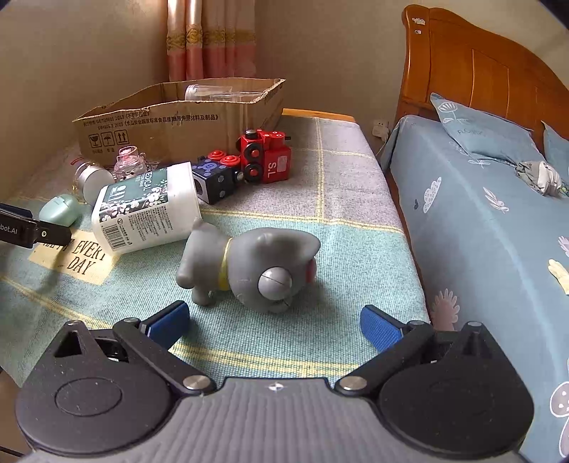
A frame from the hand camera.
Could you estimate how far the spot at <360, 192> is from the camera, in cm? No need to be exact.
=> 26 cm
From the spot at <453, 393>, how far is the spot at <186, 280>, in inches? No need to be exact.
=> 5 in
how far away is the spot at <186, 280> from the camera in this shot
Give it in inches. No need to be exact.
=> 5 in
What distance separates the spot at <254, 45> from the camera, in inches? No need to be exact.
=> 36 in
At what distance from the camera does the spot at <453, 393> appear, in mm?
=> 44 mm
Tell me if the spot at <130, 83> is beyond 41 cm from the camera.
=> yes
